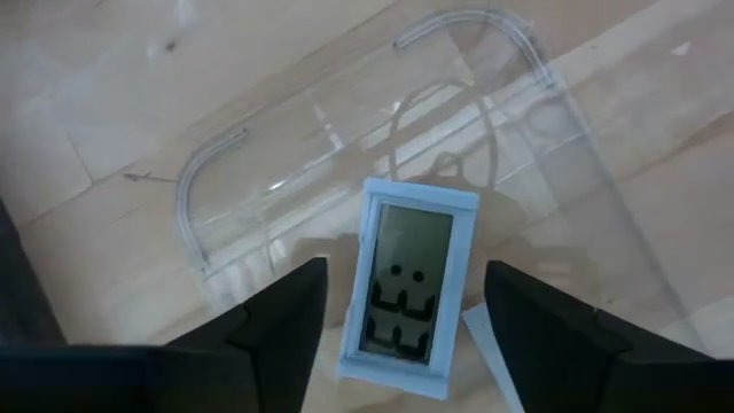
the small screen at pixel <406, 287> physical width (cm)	3.6
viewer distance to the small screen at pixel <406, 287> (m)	0.124
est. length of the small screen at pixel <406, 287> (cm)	6.6
